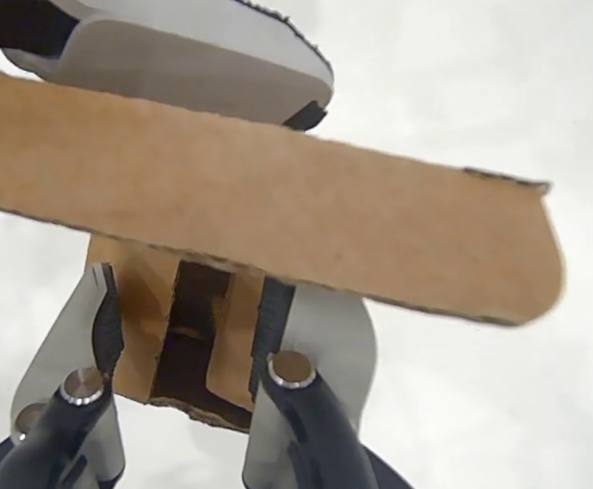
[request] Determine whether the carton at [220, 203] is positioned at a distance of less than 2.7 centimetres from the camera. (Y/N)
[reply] N
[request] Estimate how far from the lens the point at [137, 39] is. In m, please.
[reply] 0.061
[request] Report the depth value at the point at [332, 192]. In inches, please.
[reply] 2.3
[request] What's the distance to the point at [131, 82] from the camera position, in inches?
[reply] 2.7
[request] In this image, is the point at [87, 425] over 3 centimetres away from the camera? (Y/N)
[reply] Y
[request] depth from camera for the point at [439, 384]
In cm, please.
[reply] 22.5
